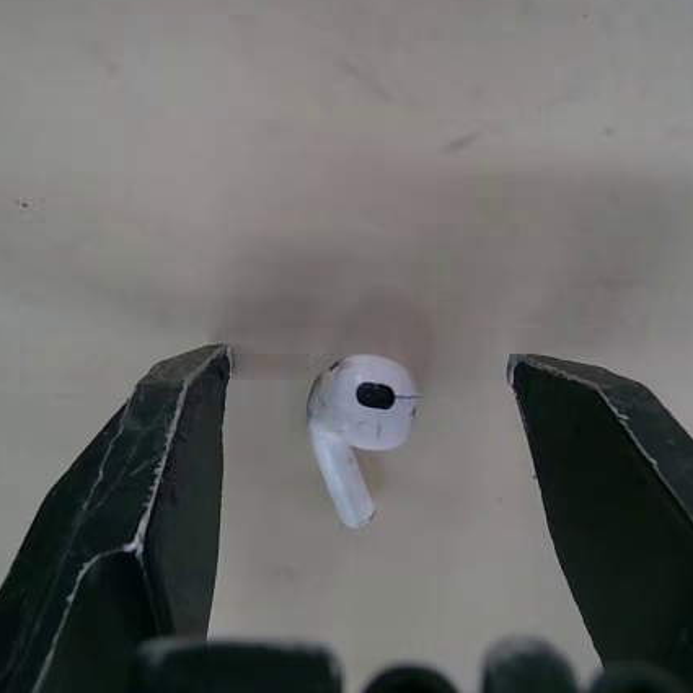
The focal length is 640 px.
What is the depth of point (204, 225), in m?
0.099
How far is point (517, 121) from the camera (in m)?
0.099
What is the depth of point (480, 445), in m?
0.109
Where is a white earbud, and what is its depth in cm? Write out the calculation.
Pixel: (362, 398)
Edges: (327, 485), (383, 358)
Apparent size = √((383 − 327)² + (485 − 358)²) = 139 px
Actual size ≈ 2.4 cm
Depth = focal length × actual size / apparent size = 640 × 2.4 / 139 = 11.1 cm
